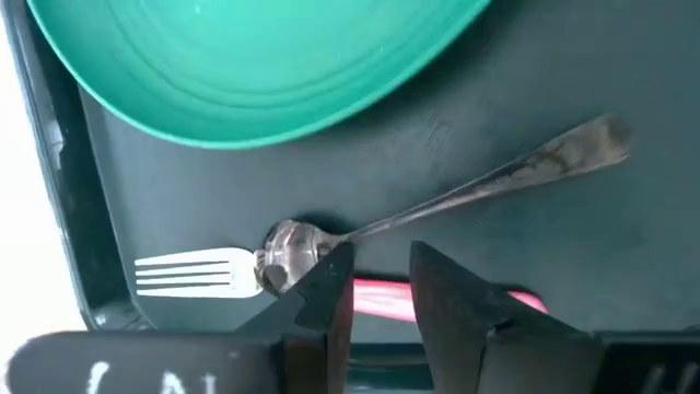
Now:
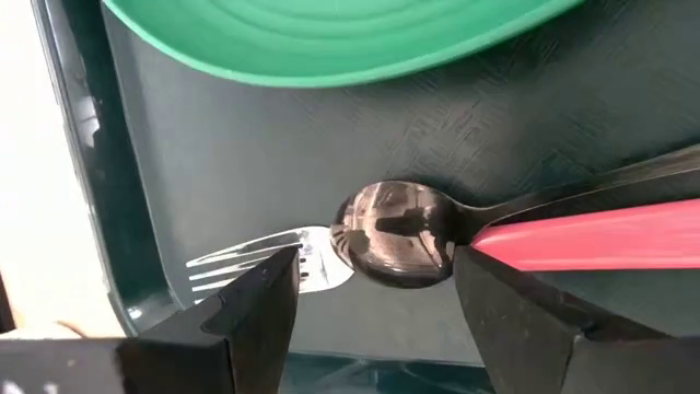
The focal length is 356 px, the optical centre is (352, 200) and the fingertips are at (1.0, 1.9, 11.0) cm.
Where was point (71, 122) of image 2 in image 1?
[43, 146]
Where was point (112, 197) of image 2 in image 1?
[82, 223]
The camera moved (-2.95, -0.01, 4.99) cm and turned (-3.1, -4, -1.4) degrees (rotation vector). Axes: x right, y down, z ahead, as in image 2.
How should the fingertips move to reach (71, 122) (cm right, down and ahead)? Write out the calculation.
Same point in image 1: (43, 146)
Lens distortion: too large to triangulate
Depth by eye ≈ 17.5 cm
Right of the camera ≈ -14.1 cm
Down from the camera ≈ -3.9 cm
From the fingertips = (right, down, depth) − fingertips = (-14.1, -3.9, 17.5) − (1.0, 1.9, 11.0) = (-15.1, -5.8, 6.5) cm
Between the fingers? no
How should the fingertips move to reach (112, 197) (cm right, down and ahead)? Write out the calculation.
Same point in image 1: (82, 223)
Lens distortion: small
Corrected for the turn = (82, 223) rotated by (3.1, 4, 1.4) degrees = (119, 197)
Disparity in x = 119 − 112 = 7 px, too small to triangulate
Depth by eye ≈ 18.3 cm
Right of the camera ≈ -12.6 cm
Down from the camera ≈ -0.2 cm
From the fingertips = (right, down, depth) − fingertips = (-12.6, -0.2, 18.3) − (1.0, 1.9, 11.0) = (-13.6, -2.1, 7.3) cm
Between the fingers? no
